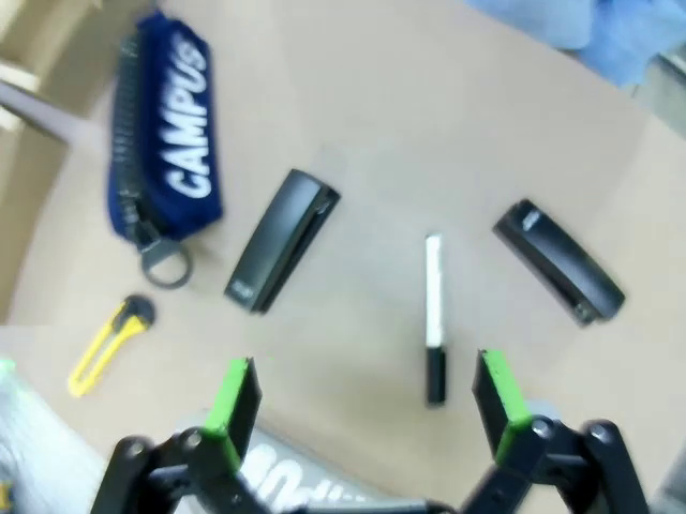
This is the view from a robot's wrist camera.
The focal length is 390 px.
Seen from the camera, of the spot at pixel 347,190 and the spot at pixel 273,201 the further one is the spot at pixel 347,190.
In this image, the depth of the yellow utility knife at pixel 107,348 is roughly thirteen inches.
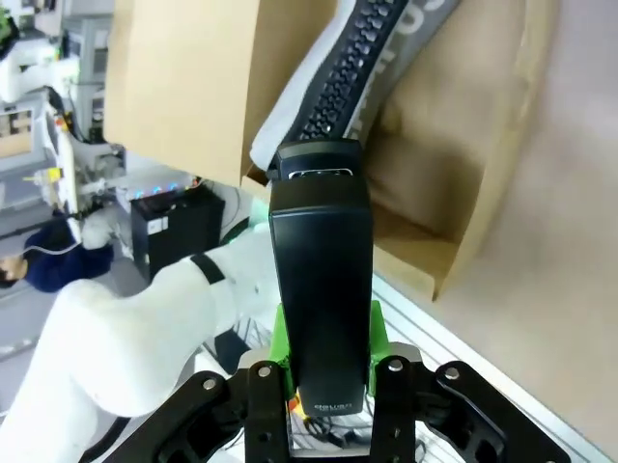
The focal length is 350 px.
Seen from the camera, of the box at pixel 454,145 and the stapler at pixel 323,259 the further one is the box.
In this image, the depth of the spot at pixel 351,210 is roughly four inches.
